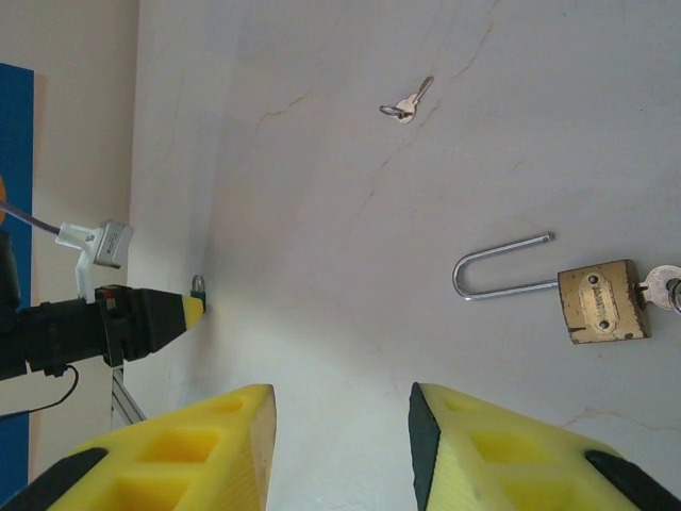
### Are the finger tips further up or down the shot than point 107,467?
up

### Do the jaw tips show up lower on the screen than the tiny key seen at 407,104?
yes

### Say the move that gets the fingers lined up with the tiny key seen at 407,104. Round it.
right 4cm / up 4cm

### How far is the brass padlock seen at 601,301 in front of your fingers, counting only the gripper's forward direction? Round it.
7cm

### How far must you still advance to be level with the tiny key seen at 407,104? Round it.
19cm

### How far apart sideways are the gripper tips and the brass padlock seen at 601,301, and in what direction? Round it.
right 10cm

